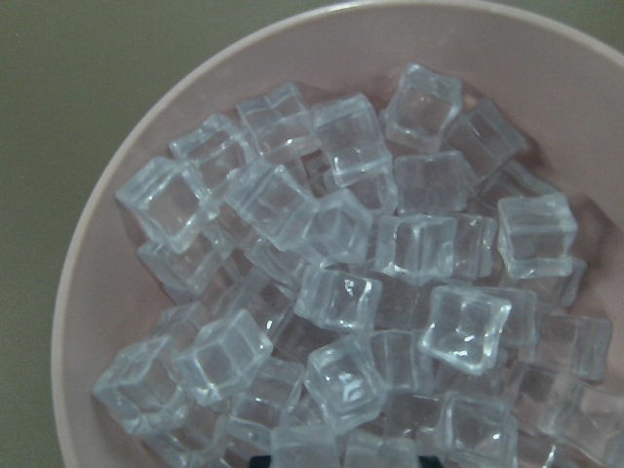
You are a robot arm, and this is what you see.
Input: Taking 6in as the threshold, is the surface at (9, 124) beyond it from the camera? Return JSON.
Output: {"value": true}
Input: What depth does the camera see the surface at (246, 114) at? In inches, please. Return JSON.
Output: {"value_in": 6.4}
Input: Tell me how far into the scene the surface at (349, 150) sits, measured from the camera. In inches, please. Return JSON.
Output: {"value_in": 6.5}
